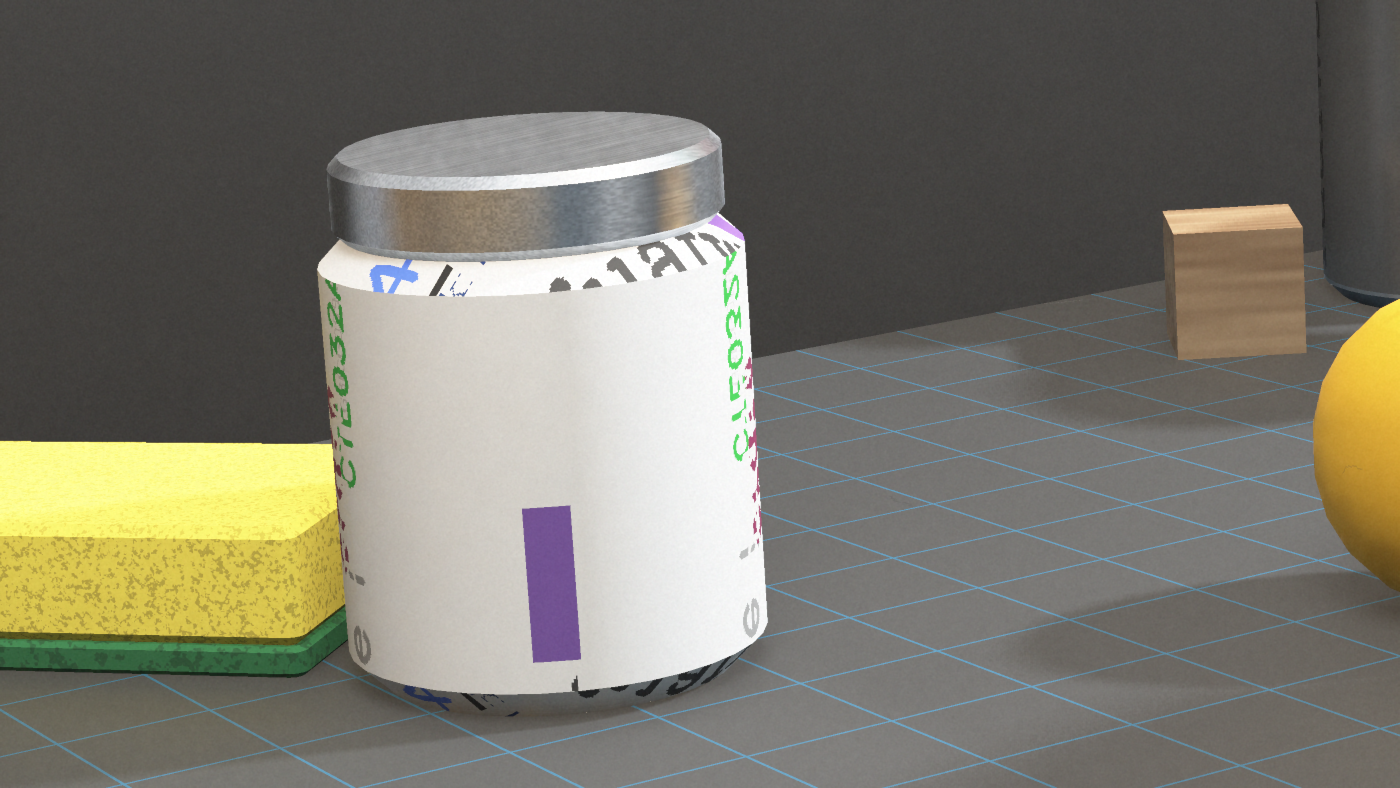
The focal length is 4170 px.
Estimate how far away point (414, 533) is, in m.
0.737
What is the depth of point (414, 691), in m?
0.748
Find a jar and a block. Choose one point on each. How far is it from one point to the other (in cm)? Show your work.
Jar: pixel (542, 412), depth ≈ 72.5 cm
Block: pixel (1234, 281), depth ≈ 98.5 cm
Gap across the image ≈ 15.7 cm
Depth gap = 98.5 - 72.5 = 26.0 cm
Straight-line distance = sqrt(gap across the image^2 + depth gap^2) = sqrt(15.7^2 + 26.0^2) = 30.4 cm
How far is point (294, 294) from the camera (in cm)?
129.8
